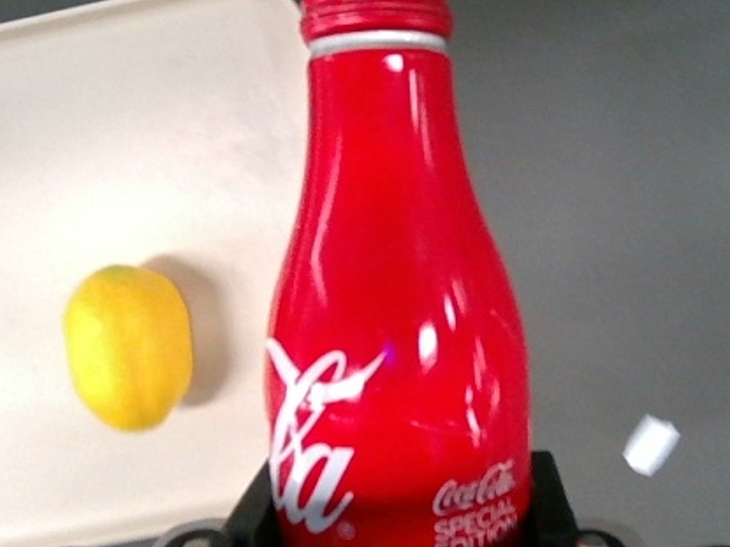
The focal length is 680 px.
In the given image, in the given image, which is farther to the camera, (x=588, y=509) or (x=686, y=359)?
(x=588, y=509)

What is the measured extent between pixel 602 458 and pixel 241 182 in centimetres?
23.3

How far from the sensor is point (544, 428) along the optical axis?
34.9 centimetres

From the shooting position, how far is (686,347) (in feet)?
1.08

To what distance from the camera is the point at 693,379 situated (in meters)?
0.33

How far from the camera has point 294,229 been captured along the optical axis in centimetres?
12.4

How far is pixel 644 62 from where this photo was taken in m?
0.30

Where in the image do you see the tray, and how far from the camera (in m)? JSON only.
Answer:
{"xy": [0, 94], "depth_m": 0.340}

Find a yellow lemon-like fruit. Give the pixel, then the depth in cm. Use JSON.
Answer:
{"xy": [127, 349], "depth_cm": 31.5}

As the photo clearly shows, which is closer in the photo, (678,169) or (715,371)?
(678,169)

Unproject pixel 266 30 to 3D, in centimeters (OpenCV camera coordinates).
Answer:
(-4.5, -11.2, 31.7)

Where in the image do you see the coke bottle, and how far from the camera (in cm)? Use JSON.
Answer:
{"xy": [389, 354], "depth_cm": 10.9}

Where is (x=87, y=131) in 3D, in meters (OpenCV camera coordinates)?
(-0.132, -0.069, 0.340)

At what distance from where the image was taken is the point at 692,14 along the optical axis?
0.954 feet

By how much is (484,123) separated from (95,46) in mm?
186

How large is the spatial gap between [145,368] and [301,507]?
0.22m

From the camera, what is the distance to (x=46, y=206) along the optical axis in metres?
0.35

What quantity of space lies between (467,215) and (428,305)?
1.9 centimetres

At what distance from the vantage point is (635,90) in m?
0.30

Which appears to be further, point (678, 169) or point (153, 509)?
point (153, 509)
